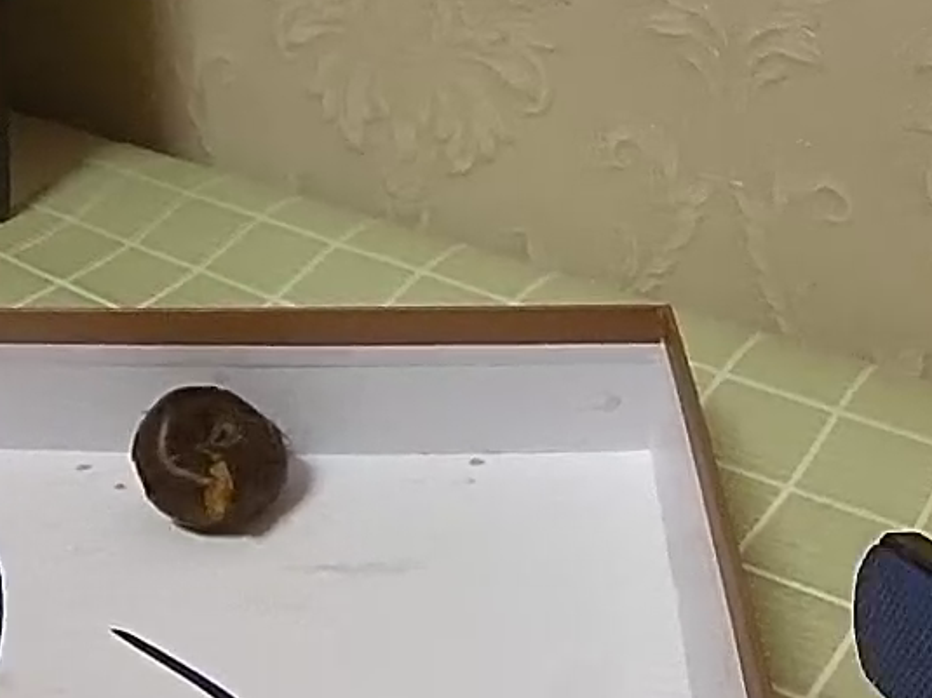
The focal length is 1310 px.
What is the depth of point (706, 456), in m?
0.285
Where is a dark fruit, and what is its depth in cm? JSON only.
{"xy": [208, 458], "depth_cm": 32.1}
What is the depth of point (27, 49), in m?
0.628
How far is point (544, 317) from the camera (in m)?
0.340
